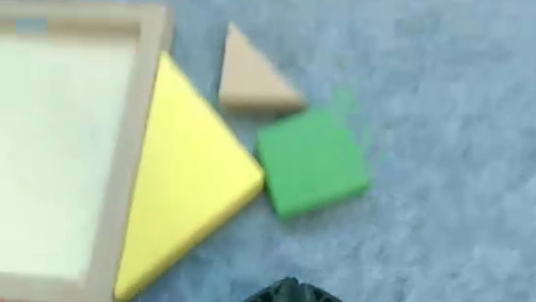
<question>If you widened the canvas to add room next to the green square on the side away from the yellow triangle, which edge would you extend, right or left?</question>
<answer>Right.</answer>
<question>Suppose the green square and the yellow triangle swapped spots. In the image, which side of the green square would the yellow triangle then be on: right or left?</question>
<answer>Right.</answer>
